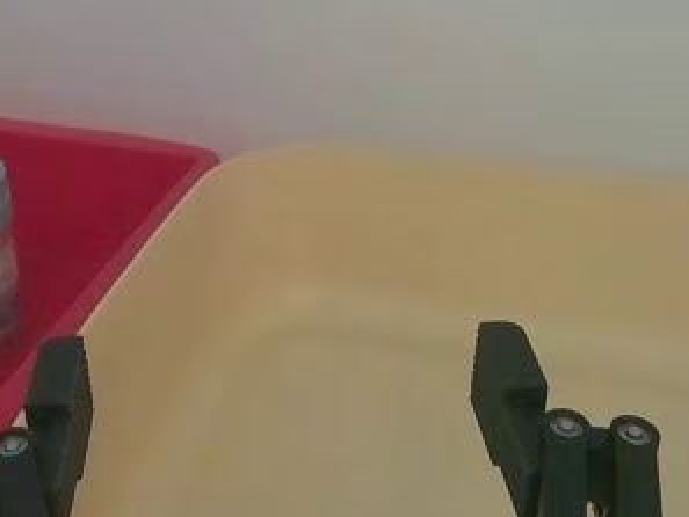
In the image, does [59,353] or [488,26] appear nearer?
[59,353]

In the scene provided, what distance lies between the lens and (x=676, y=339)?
40.6cm

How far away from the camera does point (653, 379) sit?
39.4 cm

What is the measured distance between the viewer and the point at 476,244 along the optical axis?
1.334ft

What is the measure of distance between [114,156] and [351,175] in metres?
0.109

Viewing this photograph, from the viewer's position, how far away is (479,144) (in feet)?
1.394

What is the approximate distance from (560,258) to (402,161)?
0.259 ft

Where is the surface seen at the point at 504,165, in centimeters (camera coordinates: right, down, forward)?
(7.2, -4.3, 42.6)

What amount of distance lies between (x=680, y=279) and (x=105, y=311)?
0.241 meters

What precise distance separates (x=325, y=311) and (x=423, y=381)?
0.059 meters

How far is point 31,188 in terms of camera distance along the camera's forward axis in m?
0.425

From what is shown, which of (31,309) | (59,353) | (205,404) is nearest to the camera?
(59,353)

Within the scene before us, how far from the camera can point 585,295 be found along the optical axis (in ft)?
1.339

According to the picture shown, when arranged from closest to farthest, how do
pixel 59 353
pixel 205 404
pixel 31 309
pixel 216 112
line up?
pixel 59 353 → pixel 205 404 → pixel 31 309 → pixel 216 112

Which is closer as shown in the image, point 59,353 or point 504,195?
point 59,353

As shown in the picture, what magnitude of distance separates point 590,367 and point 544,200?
7.3cm

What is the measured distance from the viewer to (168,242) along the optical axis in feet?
1.104

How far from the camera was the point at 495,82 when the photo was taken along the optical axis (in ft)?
1.340

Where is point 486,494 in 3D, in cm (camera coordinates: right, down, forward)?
(4.9, 8.4, 33.9)

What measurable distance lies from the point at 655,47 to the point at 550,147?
0.061m

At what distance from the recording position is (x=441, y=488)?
13.36 inches

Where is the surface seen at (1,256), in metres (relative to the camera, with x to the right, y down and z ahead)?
(-0.138, -0.001, 0.355)

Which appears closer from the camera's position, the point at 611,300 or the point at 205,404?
the point at 205,404
